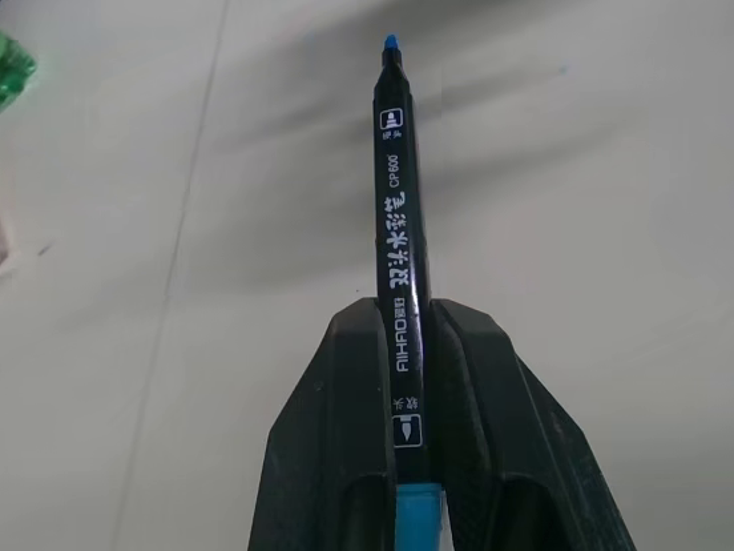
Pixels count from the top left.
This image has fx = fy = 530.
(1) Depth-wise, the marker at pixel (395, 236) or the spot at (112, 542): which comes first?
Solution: marker at pixel (395, 236)
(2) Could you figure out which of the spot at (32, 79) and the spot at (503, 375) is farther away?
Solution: spot at (32, 79)
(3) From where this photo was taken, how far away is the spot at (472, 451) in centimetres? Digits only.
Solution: 6.5
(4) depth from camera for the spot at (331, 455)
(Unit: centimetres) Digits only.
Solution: 6.1
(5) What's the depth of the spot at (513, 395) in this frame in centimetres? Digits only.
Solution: 6.8
